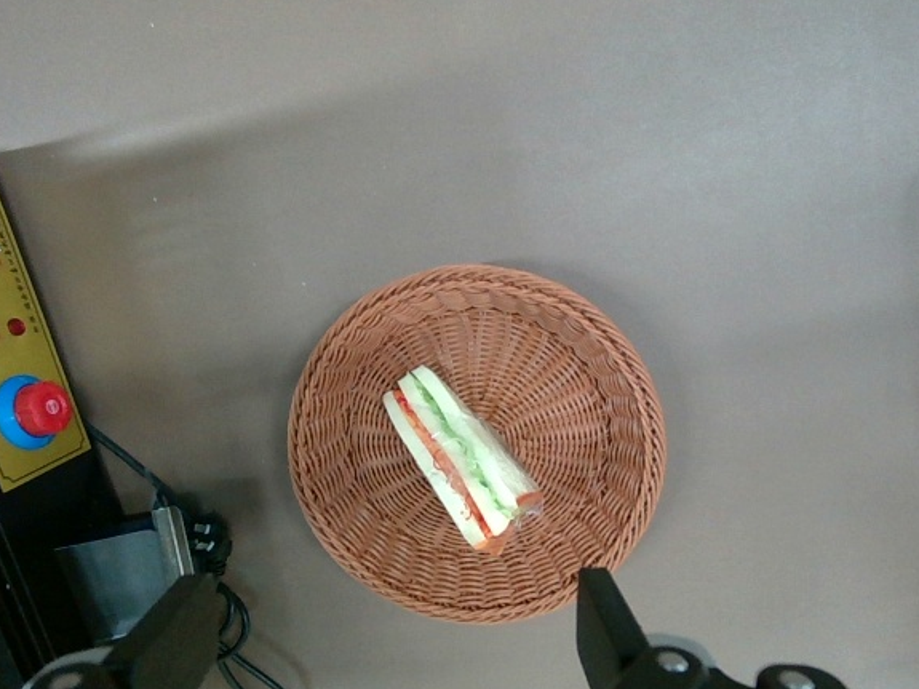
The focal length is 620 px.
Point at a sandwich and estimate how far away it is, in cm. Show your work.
Pixel: (486, 493)
Opposite edges: (430, 482), (492, 432)
Size in the image = sqrt((492 - 430)^2 + (482 - 432)^2) = 80 px
Real size: about 5.9 cm
Depth = focal length * real size / size in the image = 620 * 5.9 / 80 = 45.7 cm
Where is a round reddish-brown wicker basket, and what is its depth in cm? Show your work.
Pixel: (533, 357)
Opposite edges: (310, 359), (644, 527)
Size in the image = sqrt((644 - 310)^2 + (527 - 359)^2) = 374 px
Real size: about 29.4 cm
Depth = focal length * real size / size in the image = 620 * 29.4 / 374 = 48.7 cm
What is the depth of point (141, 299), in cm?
52.3
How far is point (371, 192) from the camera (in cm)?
49.5
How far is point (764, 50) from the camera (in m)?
0.458
